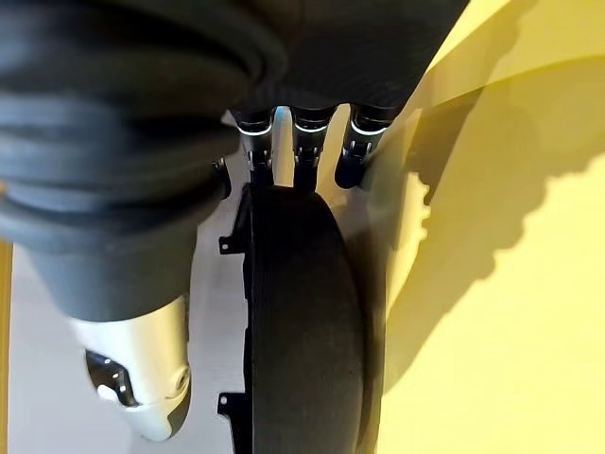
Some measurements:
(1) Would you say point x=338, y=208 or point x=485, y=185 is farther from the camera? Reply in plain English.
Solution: Point x=338, y=208, it's more distant.
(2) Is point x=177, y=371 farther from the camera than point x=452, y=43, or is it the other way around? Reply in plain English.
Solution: Point x=452, y=43, I'd say.
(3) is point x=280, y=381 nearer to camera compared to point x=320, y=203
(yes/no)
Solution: yes
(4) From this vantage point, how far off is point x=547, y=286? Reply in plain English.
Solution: I'd say 3.8 inches.
